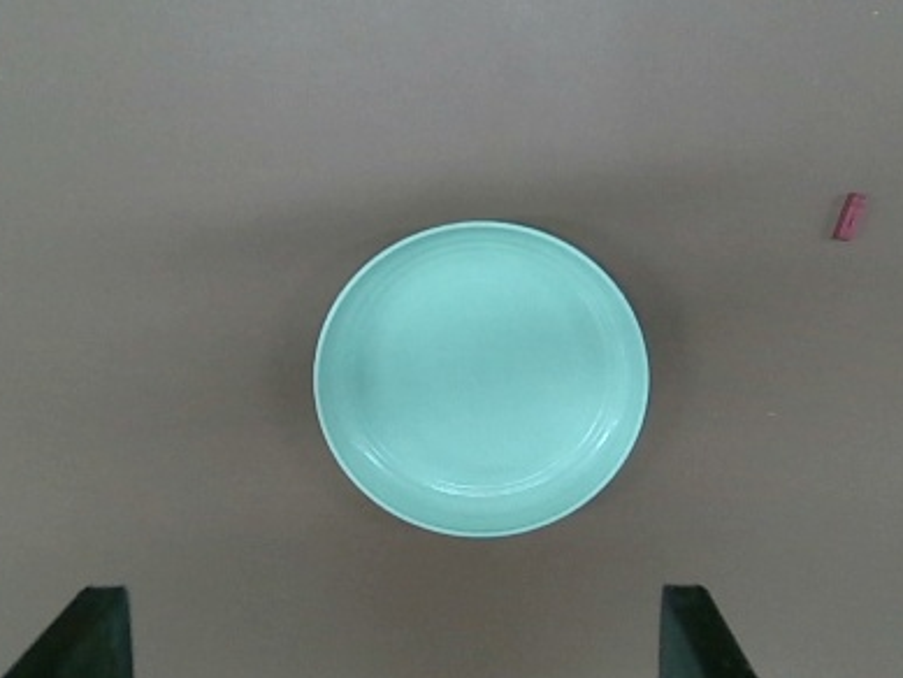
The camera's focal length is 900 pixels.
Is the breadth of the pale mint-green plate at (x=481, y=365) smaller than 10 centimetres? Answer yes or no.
no
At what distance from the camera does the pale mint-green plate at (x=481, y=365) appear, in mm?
550 millimetres from the camera.
